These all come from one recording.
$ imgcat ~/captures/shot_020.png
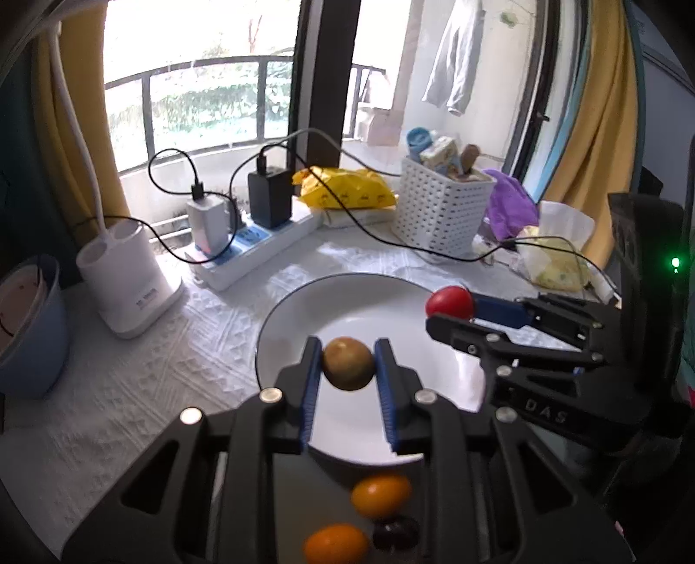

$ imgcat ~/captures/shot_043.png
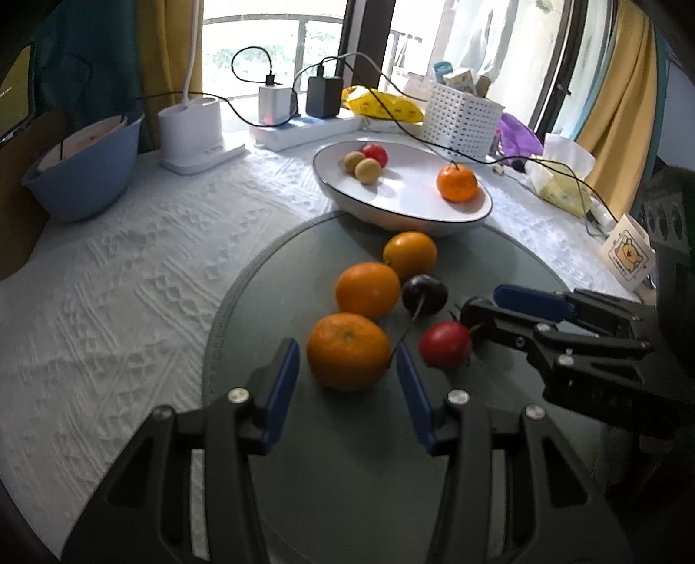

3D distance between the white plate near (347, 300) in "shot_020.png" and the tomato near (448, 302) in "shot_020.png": 4.3 in
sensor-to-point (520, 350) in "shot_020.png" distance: 4.1 in
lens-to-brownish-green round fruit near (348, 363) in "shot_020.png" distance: 4.1 in
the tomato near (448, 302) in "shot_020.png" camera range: 6.4 in
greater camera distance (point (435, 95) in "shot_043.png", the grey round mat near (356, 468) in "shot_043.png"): point (435, 95) in "shot_043.png"
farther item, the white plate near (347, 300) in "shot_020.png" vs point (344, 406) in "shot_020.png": the white plate near (347, 300) in "shot_020.png"
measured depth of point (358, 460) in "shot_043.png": 4.1 in
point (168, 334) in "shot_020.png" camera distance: 8.1 in
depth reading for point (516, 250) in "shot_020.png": 14.2 in
